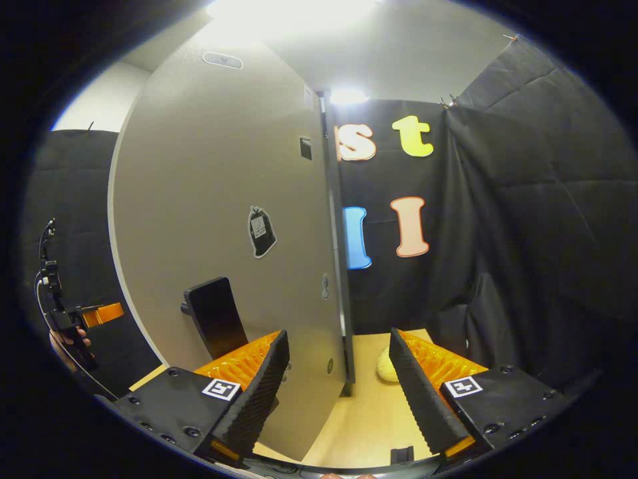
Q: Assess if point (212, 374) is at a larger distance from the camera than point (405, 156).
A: Nope
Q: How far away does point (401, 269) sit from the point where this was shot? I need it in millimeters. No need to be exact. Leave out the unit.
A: 951
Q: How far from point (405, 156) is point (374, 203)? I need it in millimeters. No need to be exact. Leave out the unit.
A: 332
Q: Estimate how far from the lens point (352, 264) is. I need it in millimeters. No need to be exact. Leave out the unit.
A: 913
